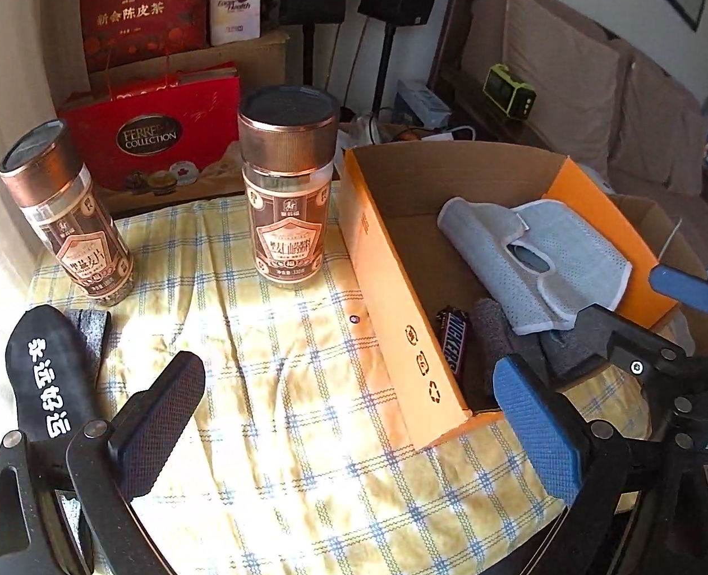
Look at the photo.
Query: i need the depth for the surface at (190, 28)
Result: Around 39.8 cm
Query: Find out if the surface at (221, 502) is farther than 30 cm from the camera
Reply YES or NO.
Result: NO
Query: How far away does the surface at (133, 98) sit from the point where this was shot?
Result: Around 38.7 cm
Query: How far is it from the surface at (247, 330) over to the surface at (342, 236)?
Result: Around 13.2 cm
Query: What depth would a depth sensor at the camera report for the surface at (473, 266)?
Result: Around 31.3 cm
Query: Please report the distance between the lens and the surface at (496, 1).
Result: Around 64.5 cm
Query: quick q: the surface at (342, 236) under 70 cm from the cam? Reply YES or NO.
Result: YES
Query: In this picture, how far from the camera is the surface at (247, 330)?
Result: Around 27.1 cm
